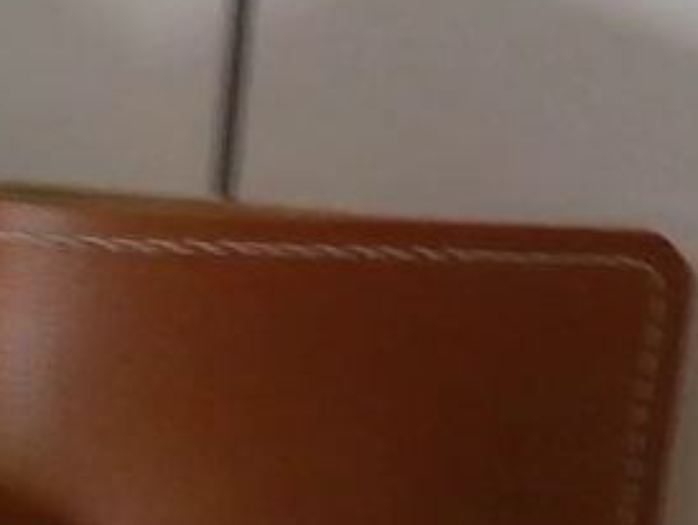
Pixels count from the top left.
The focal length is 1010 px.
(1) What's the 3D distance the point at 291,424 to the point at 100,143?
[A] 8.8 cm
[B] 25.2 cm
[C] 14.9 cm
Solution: [A]
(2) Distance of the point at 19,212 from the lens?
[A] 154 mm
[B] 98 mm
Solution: [B]
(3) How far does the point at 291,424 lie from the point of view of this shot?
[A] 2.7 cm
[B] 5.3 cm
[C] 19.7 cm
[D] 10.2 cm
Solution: [D]
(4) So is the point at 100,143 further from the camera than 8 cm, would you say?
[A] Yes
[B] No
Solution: [A]
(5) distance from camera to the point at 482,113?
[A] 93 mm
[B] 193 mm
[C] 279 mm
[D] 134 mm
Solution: [D]
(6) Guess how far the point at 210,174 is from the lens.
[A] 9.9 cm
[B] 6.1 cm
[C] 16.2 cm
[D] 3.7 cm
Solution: [C]
